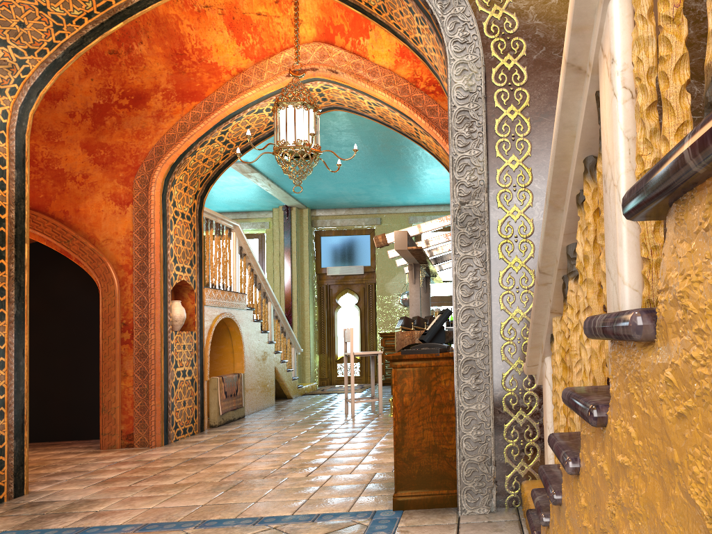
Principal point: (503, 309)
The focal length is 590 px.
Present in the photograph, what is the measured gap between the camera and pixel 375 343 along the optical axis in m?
14.9

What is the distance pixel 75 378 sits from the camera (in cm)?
772

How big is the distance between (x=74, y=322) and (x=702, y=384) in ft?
29.9

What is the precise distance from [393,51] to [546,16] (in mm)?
3629

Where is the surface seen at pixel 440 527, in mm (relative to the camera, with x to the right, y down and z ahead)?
(-329, 1314, 3570)

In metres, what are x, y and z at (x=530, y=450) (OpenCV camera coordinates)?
(0.23, 0.94, 3.92)

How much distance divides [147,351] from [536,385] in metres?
5.33

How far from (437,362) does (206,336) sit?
556cm

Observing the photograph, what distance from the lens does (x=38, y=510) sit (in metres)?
4.35

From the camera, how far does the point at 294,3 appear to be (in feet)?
20.7

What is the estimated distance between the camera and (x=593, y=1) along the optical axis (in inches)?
55.9

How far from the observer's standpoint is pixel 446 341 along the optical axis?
490 inches

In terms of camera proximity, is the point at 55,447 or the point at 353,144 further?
the point at 353,144

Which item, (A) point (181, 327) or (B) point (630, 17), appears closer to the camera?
(B) point (630, 17)

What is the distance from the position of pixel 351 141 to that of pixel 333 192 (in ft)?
11.9

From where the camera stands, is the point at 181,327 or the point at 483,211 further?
the point at 181,327

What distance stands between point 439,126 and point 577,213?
565cm

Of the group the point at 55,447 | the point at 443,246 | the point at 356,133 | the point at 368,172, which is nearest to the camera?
the point at 55,447

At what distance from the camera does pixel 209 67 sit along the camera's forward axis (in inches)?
279

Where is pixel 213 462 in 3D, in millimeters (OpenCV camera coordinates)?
(-2802, 1514, 5877)

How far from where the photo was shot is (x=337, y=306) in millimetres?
14993

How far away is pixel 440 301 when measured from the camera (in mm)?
15020

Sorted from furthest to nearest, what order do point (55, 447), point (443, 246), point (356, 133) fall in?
point (443, 246) > point (356, 133) > point (55, 447)
